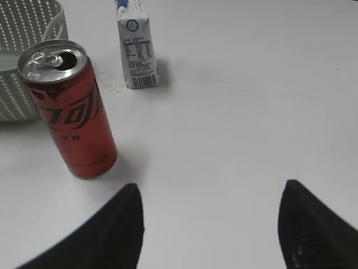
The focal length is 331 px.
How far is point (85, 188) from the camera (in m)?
0.360
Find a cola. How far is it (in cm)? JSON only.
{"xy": [68, 112], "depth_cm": 28.6}
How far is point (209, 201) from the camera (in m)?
0.358
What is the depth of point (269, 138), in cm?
41.5
